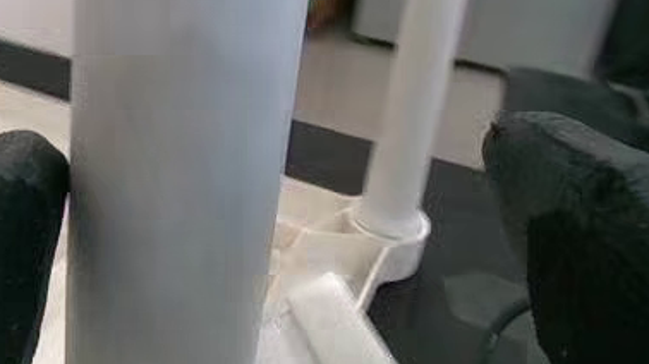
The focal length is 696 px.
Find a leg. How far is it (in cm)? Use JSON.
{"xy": [189, 64], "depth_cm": 7.9}
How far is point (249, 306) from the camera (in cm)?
9.3
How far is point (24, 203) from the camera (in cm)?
8.0
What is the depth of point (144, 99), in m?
0.081
